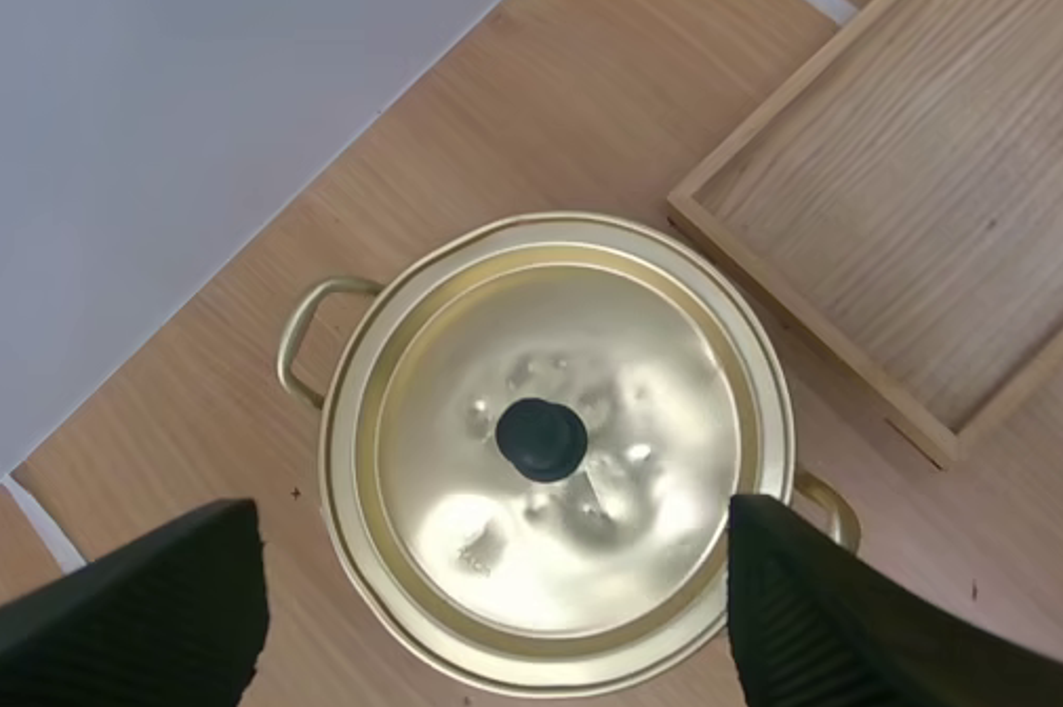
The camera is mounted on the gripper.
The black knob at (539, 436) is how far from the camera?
26.3 cm
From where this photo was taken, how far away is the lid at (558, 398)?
28.9 cm
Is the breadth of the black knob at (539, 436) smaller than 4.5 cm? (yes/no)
yes
